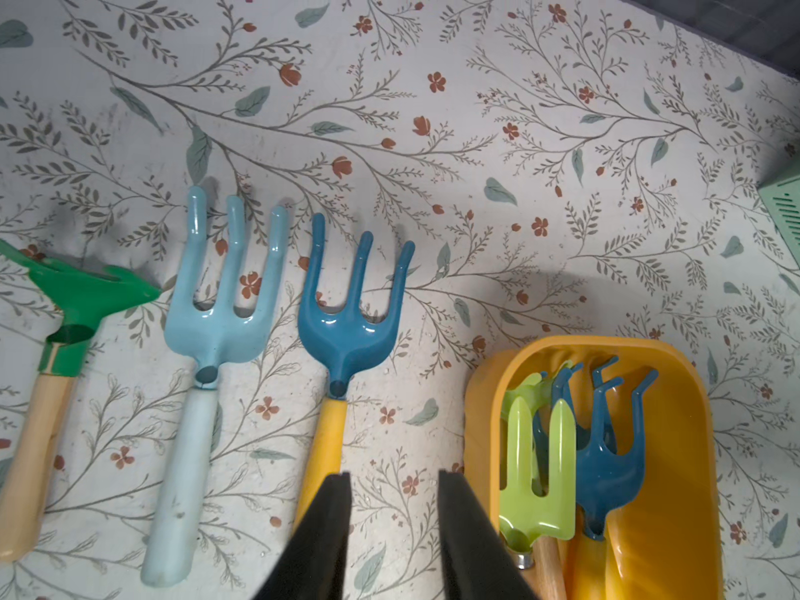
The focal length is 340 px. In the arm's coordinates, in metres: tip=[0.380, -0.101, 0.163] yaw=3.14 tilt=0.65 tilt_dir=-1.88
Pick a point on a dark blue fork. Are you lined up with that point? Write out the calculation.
Dark blue fork: at (352, 321)
Where the gripper would land if it went straight down: (344, 413)
Offset right in the picture ≈ 0.005 m
Offset up in the picture ≈ 0.058 m
Picture right, in the arm's axes = (cos(yaw), sin(yaw)) = (cos(3.14), sin(3.14)) = (-1.000, 0.002)
Picture up, in the arm's axes = (-sin(yaw), cos(yaw)) = (-0.002, -1.000)
Move = offset right × picture right + offset up × picture up = 0.005 × (-1.000, 0.002) + 0.058 × (-0.002, -1.000) = (-0.005, -0.058) m
New position = tip + move = (0.380, -0.101) + (-0.005, -0.058) = (0.375, -0.159) m
Length of the move = √((-0.005)² + (-0.058)²) = 0.058 m
Lined up (within 0.02 m)? 0.058 ≥ 0.02, so no
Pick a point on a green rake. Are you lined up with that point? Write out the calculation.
Green rake: at (72, 296)
Where the gripper would land if it went straight down: (344, 413)
Offset right in the picture ≈ -0.161 m
Offset up in the picture ≈ 0.069 m
Picture right, in the arm's axes = (cos(yaw), sin(yaw)) = (cos(3.14), sin(3.14)) = (-1.000, 0.002)
Picture up, in the arm's axes = (-sin(yaw), cos(yaw)) = (-0.002, -1.000)
Move = offset right × picture right + offset up × picture up = -0.161 × (-1.000, 0.002) + 0.069 × (-0.002, -1.000) = (0.161, -0.069) m
New position = tip + move = (0.380, -0.101) + (0.161, -0.069) = (0.541, -0.170) m
Length of the move = √(0.161² + (-0.069)²) = 0.175 m
Lined up (within 0.02 m)? 0.175 ≥ 0.02, so no
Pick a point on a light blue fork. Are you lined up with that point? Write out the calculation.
Light blue fork: at (221, 311)
Where the gripper would land if it went straight down: (344, 413)
Offset right in the picture ≈ -0.080 m
Offset up in the picture ≈ 0.062 m
Picture right, in the arm's axes = (cos(yaw), sin(yaw)) = (cos(3.14), sin(3.14)) = (-1.000, 0.002)
Picture up, in the arm's axes = (-sin(yaw), cos(yaw)) = (-0.002, -1.000)
Move = offset right × picture right + offset up × picture up = -0.080 × (-1.000, 0.002) + 0.062 × (-0.002, -1.000) = (0.080, -0.062) m
New position = tip + move = (0.380, -0.101) + (0.080, -0.062) = (0.460, -0.163) m
Length of the move = √(0.080² + (-0.062)²) = 0.101 m
Lined up (within 0.02 m)? 0.101 ≥ 0.02, so no
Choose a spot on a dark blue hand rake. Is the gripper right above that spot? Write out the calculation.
Dark blue hand rake: at (606, 467)
Where the gripper would land if it went straight down: (344, 413)
Offset right in the picture ≈ 0.197 m
Offset up in the picture ≈ -0.045 m
Picture right, in the arm's axes = (cos(yaw), sin(yaw)) = (cos(3.14), sin(3.14)) = (-1.000, 0.002)
Picture up, in the arm's axes = (-sin(yaw), cos(yaw)) = (-0.002, -1.000)
Move = offset right × picture right + offset up × picture up = 0.197 × (-1.000, 0.002) + (-0.045) × (-0.002, -1.000) = (-0.197, 0.045) m
New position = tip + move = (0.380, -0.101) + (-0.197, 0.045) = (0.183, -0.056) m
Length of the move = √((-0.197)² + 0.045²) = 0.202 m
Lined up (within 0.02 m)? 0.202 ≥ 0.02, so no
